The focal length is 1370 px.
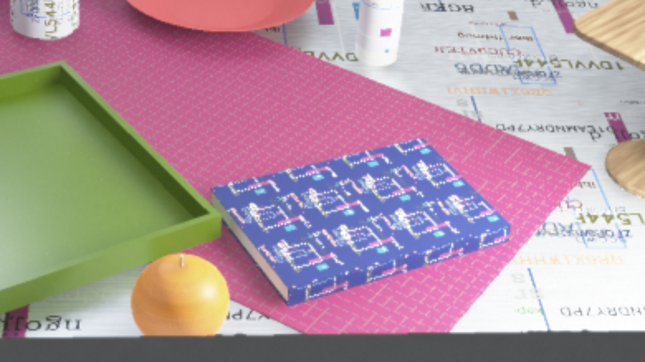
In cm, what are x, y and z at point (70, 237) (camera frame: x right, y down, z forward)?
(-20.0, 4.5, 113.0)

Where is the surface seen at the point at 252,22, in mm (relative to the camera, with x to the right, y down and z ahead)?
(-72, -165, 1444)

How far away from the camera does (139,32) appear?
141.5cm

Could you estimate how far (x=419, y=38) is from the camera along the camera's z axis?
1.459m

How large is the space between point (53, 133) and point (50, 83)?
8.0cm

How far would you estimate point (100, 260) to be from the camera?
1083 mm

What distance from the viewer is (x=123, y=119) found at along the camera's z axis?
123.9 centimetres

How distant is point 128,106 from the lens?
4.265 ft

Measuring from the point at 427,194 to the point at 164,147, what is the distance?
0.792ft

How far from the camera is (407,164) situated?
1.227m

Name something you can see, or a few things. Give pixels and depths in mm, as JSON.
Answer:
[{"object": "bottle", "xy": [381, 7], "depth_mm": 1366}]

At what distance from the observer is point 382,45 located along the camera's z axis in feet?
4.564

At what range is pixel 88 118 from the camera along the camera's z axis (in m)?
1.273
